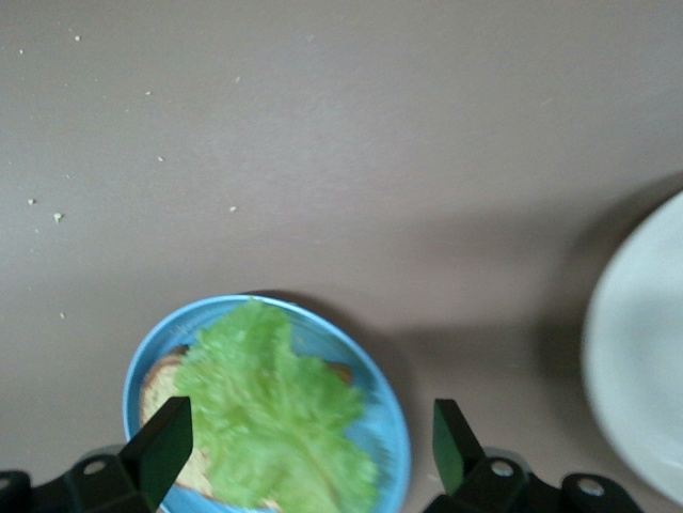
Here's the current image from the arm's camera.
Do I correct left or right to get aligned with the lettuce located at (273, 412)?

left

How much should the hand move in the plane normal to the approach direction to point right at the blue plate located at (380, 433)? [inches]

right: 1.3 in, down: 2.4 in

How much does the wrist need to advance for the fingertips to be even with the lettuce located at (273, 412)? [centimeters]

7.9 cm

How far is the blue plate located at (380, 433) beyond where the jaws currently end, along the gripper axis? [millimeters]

87 mm

